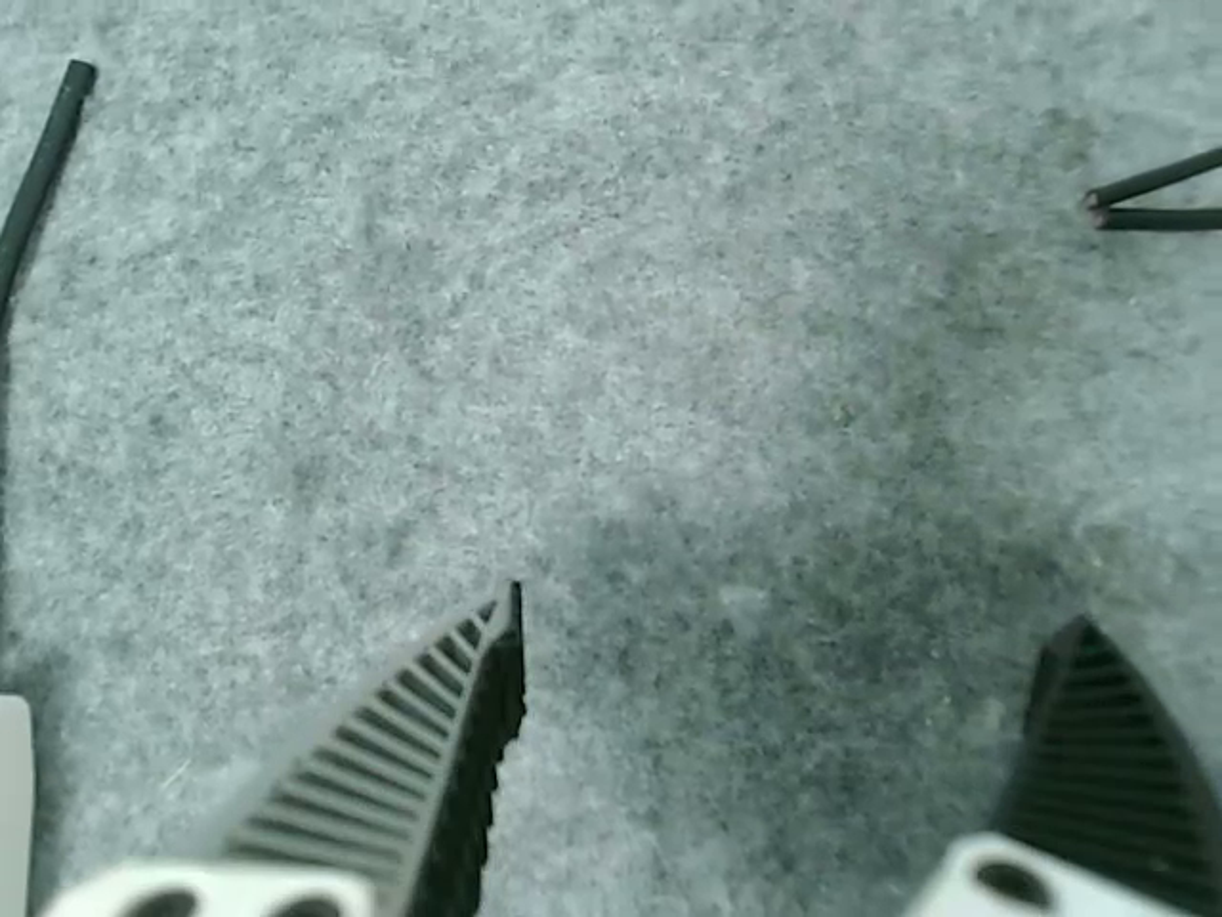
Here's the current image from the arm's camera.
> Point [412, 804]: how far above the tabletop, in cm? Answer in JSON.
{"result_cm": 7.0}
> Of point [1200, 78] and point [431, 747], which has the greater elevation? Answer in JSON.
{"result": "point [431, 747]"}
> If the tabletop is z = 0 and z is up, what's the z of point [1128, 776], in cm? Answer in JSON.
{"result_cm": 5.9}
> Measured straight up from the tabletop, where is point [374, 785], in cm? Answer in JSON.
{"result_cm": 6.8}
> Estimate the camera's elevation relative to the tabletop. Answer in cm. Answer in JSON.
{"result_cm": 15.7}
